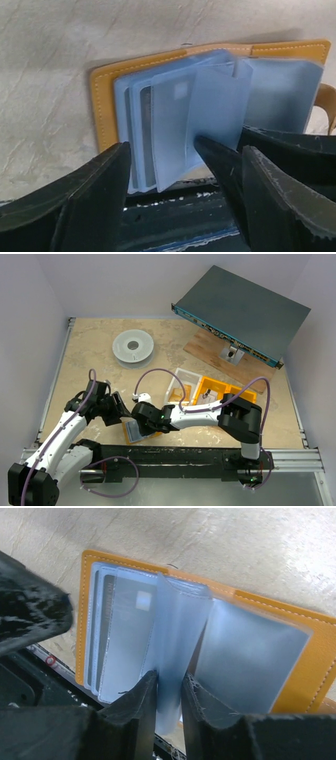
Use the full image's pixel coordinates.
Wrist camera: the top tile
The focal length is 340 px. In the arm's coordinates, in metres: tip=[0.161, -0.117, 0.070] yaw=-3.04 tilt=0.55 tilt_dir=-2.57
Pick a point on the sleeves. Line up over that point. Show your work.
Sleeves: at (180, 115)
Spot straight below the gripper: (141, 88)
Error right in the image: about 0.023 m
Error up in the image: about -0.028 m
Image right, in the arm's axes = (cos(yaw), sin(yaw)) = (cos(-3.04), sin(-3.04)) = (-0.995, -0.101)
Image up, in the arm's axes = (-sin(yaw), cos(yaw)) = (0.101, -0.995)
Move = error right * image right + error up * image up = 0.023 * (-0.995, -0.101) + (-0.028) * (0.101, -0.995) = (-0.026, 0.026) m
Goal = tip + move = (0.161, -0.117) + (-0.026, 0.026) = (0.135, -0.091) m
Length of the move = sqrt((-0.026)^2 + 0.026^2) = 0.037 m
Lined up before moving (within 0.02 m)? 0.037 >= 0.02, so no
